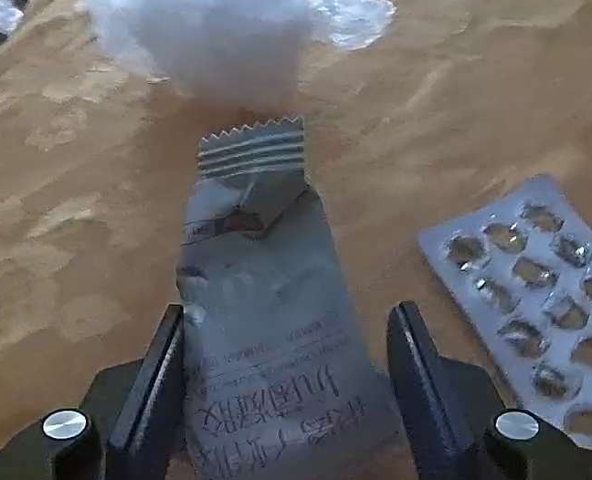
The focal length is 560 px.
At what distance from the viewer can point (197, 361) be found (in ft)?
0.353

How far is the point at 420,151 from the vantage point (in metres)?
0.197

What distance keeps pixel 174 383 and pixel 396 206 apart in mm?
106

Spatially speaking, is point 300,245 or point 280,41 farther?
point 280,41

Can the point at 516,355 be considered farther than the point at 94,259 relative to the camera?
No

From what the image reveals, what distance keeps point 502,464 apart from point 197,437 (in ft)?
0.182

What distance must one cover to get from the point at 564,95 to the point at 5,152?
240 mm

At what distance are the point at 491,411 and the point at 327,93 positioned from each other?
0.163 metres

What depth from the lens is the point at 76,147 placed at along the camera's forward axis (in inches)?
8.59

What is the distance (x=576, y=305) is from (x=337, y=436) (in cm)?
8.9

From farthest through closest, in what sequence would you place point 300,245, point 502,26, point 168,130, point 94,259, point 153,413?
point 502,26 → point 168,130 → point 94,259 → point 300,245 → point 153,413

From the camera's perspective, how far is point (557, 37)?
0.772ft

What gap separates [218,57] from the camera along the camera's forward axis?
0.622 ft

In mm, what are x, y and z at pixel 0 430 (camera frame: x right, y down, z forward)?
(-86, 58, 143)

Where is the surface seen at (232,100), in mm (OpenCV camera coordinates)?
(-24, -52, 207)

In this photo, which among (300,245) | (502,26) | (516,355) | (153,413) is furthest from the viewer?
(502,26)

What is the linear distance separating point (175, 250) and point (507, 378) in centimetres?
10.8

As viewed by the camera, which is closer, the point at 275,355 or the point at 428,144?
the point at 275,355

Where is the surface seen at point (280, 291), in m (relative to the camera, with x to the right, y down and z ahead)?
(-0.003, 0.010, 0.109)

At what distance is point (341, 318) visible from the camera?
0.107 m

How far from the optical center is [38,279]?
177 millimetres

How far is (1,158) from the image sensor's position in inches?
8.66

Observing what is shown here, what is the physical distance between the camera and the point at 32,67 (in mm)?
265
